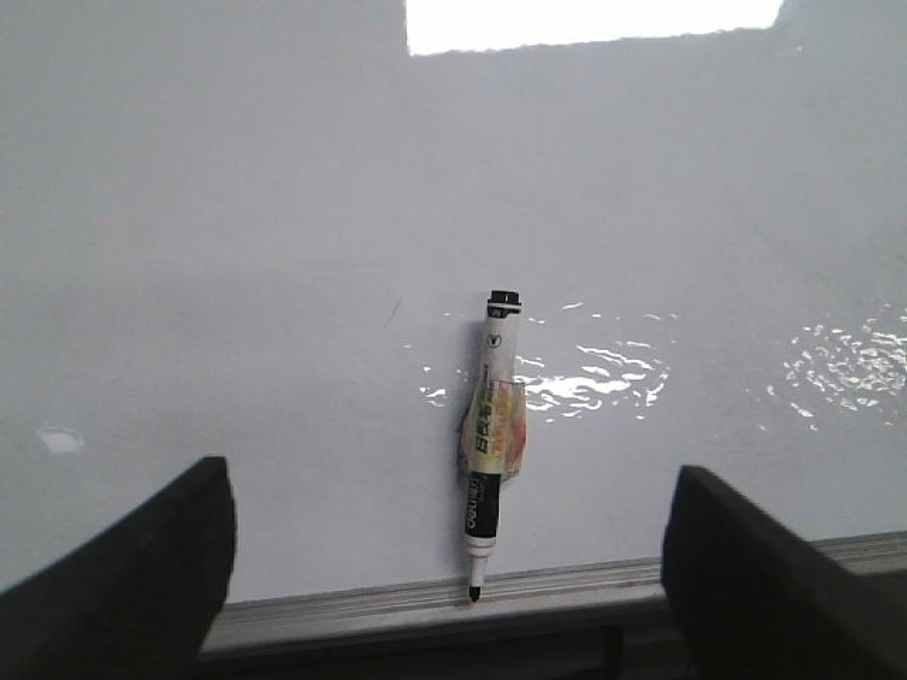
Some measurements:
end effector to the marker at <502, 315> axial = 7.2 inches.
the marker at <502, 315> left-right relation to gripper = Right.
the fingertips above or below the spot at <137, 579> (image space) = Above.
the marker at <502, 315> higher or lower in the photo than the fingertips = Higher.
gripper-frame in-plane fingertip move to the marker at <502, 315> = 0.9 inches to the right and 1.4 inches down.
